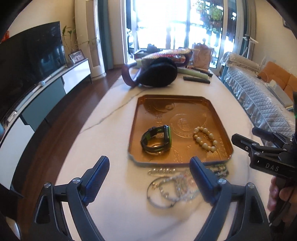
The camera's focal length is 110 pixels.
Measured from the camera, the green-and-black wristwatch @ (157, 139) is 0.27 meters away.
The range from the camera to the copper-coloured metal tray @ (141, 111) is 0.35 meters.
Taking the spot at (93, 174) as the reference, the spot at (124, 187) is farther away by 0.12 meters.
